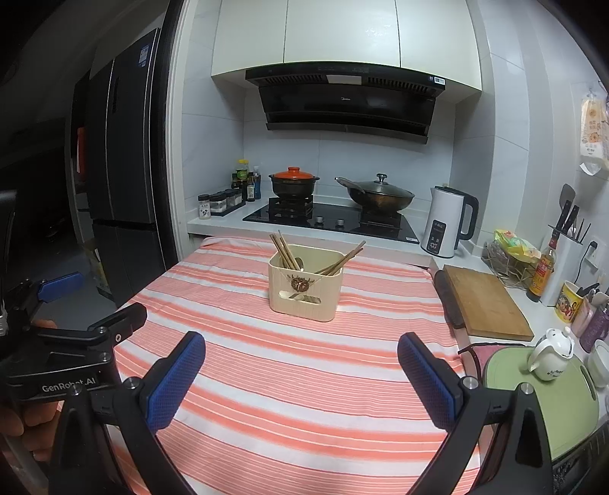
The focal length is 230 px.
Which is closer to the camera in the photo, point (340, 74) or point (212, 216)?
point (340, 74)

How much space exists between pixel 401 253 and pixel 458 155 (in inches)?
28.98

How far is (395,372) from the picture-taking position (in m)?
0.391

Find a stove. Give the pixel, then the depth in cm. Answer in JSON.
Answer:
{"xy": [331, 221], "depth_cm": 102.1}

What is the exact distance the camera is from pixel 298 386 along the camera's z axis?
0.371 meters

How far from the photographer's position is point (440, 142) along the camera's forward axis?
1016 millimetres

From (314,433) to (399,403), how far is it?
15.8 cm

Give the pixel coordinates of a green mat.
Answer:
[548,396]

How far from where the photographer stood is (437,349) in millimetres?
427

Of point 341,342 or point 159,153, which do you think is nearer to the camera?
point 341,342

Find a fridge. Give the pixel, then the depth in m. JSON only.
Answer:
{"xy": [122, 159], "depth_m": 0.862}

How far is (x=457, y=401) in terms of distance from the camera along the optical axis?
0.060 m

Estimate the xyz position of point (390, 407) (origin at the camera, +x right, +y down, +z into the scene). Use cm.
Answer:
(15.4, 24.7, 32.3)

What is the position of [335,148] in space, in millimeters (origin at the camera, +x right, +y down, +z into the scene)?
(202, -653, 1208)

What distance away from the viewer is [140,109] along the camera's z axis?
0.717 meters

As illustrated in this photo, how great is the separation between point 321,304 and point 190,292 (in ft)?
1.204

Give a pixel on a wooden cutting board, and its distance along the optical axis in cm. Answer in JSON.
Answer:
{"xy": [485, 303], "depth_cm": 45.4}

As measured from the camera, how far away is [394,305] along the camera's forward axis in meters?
0.582

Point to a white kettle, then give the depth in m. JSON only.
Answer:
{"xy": [447, 226], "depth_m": 0.690}

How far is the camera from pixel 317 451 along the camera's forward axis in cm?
26.1

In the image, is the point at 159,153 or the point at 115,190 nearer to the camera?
the point at 159,153

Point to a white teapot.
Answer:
[551,352]

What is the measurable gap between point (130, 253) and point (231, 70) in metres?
1.134
